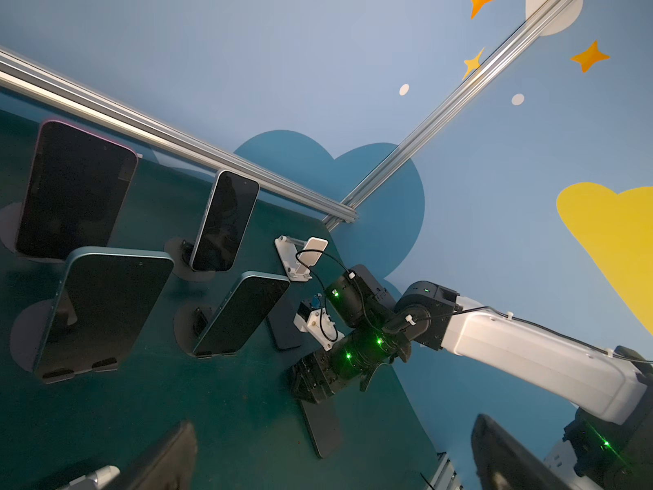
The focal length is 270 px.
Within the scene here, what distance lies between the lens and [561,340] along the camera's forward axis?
0.925 feet

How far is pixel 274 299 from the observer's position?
34.9 cm

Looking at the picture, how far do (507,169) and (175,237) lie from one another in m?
0.74

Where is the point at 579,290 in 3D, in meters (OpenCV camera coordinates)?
(0.536, 0.091, 0.556)

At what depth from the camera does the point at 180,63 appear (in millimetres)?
441

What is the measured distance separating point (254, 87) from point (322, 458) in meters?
0.59

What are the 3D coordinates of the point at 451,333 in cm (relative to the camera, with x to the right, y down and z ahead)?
(14.4, 9.6, 30.2)

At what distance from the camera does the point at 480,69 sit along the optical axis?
2.320 feet

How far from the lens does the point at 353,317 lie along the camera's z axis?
0.35 meters

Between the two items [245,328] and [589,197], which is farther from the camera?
[589,197]

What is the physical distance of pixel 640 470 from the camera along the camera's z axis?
0.745 feet

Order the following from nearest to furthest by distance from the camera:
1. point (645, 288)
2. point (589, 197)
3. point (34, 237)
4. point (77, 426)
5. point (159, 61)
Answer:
point (77, 426), point (34, 237), point (159, 61), point (645, 288), point (589, 197)

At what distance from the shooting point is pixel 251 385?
1.317ft

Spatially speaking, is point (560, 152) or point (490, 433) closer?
point (490, 433)

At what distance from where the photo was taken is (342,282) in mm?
364

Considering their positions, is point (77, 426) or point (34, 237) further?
point (34, 237)

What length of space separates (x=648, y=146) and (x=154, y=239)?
0.92 metres

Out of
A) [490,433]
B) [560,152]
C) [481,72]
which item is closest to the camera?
[490,433]

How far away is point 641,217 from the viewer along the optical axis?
0.52 meters

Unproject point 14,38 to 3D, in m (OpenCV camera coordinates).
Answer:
(-0.362, -0.224, 0.355)

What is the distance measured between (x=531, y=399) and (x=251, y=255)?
671mm

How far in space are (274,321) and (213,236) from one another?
186 mm

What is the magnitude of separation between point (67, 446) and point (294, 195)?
0.55m
